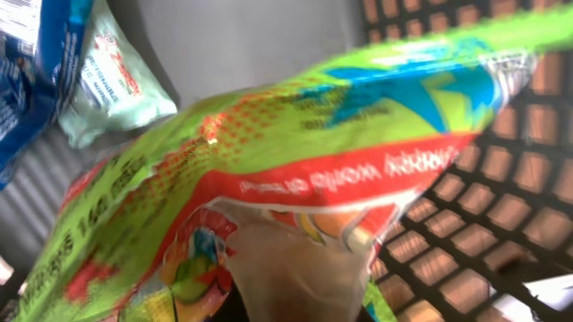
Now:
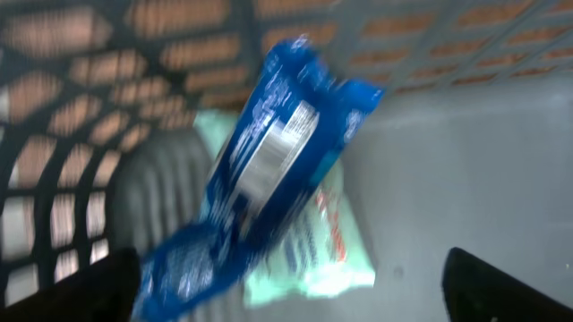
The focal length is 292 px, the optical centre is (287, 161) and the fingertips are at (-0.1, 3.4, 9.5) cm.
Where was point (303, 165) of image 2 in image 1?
[54, 2]
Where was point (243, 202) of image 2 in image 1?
[14, 47]
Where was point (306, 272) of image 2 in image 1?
[111, 108]
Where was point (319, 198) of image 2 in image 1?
[98, 43]
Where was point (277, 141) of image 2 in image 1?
out of view
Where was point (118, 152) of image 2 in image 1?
out of view
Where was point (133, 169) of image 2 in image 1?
out of view
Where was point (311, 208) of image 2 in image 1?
[95, 54]
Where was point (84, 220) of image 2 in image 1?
out of view
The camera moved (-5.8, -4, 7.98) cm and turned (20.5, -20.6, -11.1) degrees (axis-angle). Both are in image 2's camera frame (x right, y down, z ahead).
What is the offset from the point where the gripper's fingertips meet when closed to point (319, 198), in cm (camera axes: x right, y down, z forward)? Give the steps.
Match in image 1: (98, 43)
Lens distortion: small
Corrected for the turn = (98, 43) rotated by (-20.5, 20.6, 11.1) degrees = (243, 143)
Shift in x = 243 − 319 = -76 px
Pixels from centre = 243 − 287 = -44 px
Depth = (focal length × move right − pixels from centre × move ahead) ÷ shift = (292 × (-5.8) − (-44) × 7.98) ÷ (-76) = (-1693.6 − (-351.12)) ÷ (-76) = -1342.48 ÷ (-76) = 17.7 cm
Right of the camera = (x − centre x) × depth ÷ focal length = (319 − 287) × 17.7 ÷ 292 = 1.9 cm
Down from the camera = (y − centre y) × depth ÷ focal length = (198 − 161) × 17.7 ÷ 292 = 2.2 cm
Offset = (right, down, depth) − fingertips = (1.9, 2.2, 17.7) − (-0.1, 3.4, 9.5) = (2.0, -1.2, 8.2) cm
Is that point where the fingertips would close? no
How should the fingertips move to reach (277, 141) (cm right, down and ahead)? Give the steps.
Match in image 1: out of view, so can't triangulate
Estimated depth ≈ 12.9 cm
Right of the camera = (x − centre x) × depth ÷ focal length = (277 − 287) × 12.9 ÷ 292 = -0.4 cm
Down from the camera = (y − centre y) × depth ÷ focal length = (141 − 161) × 12.9 ÷ 292 = -0.9 cm
Offset = (right, down, depth) − fingertips = (-0.4, -0.9, 12.9) − (-0.1, 3.4, 9.5) = (-0.3, -4.3, 3.4) cm
Is that point where the fingertips would close? no
